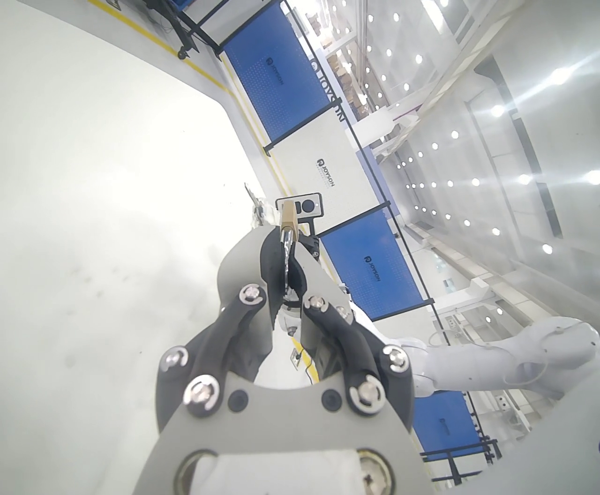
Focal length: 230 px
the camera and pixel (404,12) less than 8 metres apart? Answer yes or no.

yes

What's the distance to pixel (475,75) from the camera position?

3.87 metres

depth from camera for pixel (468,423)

3.03 metres

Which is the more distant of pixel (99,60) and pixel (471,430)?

pixel (471,430)

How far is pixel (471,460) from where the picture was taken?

2.75 metres

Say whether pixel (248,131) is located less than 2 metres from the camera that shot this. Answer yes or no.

no

